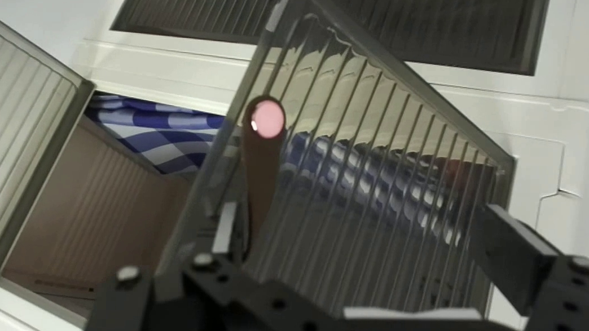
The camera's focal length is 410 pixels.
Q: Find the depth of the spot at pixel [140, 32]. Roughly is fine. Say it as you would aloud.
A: Forty centimetres.
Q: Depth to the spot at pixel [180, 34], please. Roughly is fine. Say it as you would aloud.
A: Thirty-eight centimetres.
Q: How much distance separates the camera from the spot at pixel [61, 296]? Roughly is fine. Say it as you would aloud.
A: Forty-eight centimetres.
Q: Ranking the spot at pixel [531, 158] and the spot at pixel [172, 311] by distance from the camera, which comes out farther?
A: The spot at pixel [531, 158].
